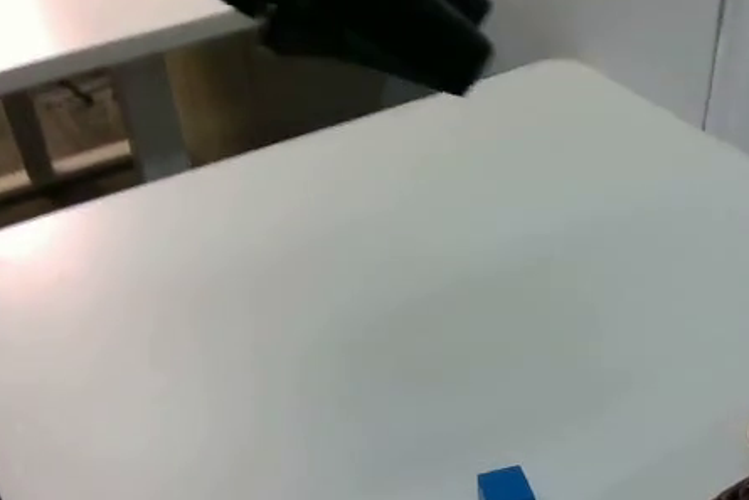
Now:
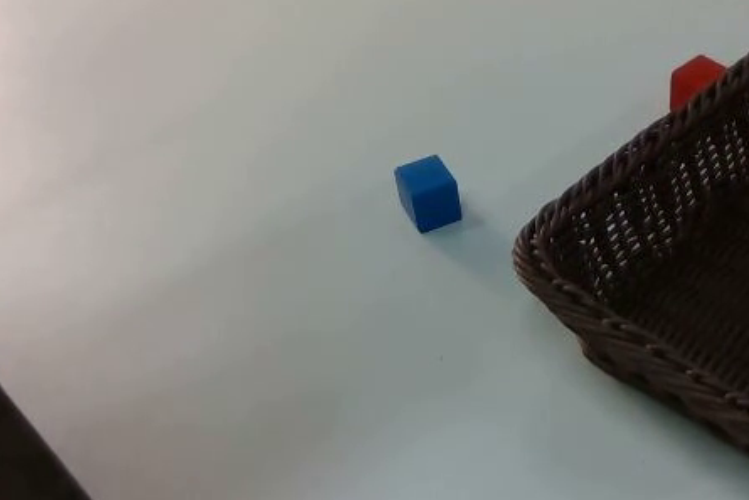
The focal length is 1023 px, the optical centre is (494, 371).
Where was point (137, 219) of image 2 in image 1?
[227, 485]
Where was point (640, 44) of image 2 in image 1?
[726, 358]
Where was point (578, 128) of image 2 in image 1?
[658, 443]
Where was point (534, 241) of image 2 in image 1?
out of view
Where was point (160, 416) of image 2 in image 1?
out of view
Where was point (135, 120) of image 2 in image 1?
[241, 375]
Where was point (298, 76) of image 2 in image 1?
[398, 348]
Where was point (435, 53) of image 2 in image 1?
[529, 340]
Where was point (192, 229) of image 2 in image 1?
out of view
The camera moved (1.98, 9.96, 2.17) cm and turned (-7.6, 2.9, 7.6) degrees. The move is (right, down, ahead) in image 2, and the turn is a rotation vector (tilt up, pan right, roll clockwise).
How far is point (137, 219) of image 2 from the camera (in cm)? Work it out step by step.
Match in image 1: (227, 485)
Lens distortion: small
With the camera's turn undone = (227, 485) rotated by (7.6, -2.9, -7.6) degrees = (182, 388)
Disparity in y = 388 - 219 = 169 px
Pixels from centre = 388 - 371 = 17 px
Depth = (focal length * move down - pixels from centre * move ahead) / disparity = (1023 * 9.96 - 17 * 2.17) / 169 = (10189.08 - 36.89) / 169 = 10152.19 / 169 = 60.1 cm
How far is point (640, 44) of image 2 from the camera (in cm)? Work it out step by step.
Match in image 1: (726, 358)
Lens distortion: small
With the camera's turn undone = (726, 358) rotated by (7.6, -2.9, -7.6) degrees = (662, 195)
Disparity in y = 195 - 44 = 151 px
Pixels from centre = 195 - 371 = -176 px
Depth = (focal length * move down - pixels from centre * move ahead) / disparity = (1023 * 9.96 - (-176) * 2.17) / 151 = (10189.08 - (-381.92)) / 151 = 10571 / 151 = 70.0 cm
